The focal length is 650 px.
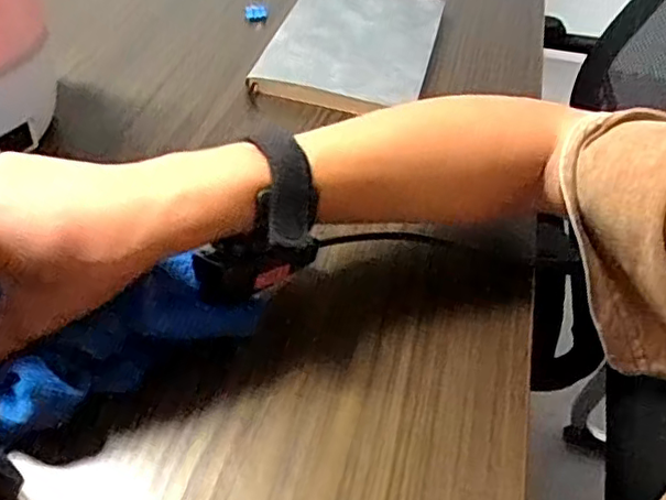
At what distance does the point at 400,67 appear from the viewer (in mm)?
587

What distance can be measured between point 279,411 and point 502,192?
179mm

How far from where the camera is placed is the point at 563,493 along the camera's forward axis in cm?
124.1

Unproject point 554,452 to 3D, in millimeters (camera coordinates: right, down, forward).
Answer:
(424, 387, 1269)

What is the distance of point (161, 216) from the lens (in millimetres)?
297

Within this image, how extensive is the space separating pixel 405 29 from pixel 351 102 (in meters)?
0.146

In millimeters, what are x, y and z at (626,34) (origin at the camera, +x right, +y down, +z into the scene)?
(426, -313, 942)

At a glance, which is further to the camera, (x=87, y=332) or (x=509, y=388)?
(x=509, y=388)

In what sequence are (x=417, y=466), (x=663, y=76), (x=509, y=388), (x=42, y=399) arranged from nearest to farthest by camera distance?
(x=42, y=399) < (x=417, y=466) < (x=509, y=388) < (x=663, y=76)

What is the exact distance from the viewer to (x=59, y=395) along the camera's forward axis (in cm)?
30.9

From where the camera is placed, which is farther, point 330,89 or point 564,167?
point 330,89

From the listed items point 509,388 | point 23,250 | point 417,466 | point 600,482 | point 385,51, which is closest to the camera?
point 23,250

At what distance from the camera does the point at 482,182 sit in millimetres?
378

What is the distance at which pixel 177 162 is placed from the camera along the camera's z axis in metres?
0.330

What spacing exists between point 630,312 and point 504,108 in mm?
139

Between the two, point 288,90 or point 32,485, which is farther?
point 288,90

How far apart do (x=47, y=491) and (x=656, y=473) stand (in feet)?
3.905

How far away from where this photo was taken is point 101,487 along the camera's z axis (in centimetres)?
32.3

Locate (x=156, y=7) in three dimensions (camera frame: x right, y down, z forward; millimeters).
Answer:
(-522, -719, 1891)

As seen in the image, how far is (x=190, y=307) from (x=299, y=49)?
32.2 centimetres

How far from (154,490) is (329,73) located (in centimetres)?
37.2

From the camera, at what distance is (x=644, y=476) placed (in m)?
1.220

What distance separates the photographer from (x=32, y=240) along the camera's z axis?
27.8cm
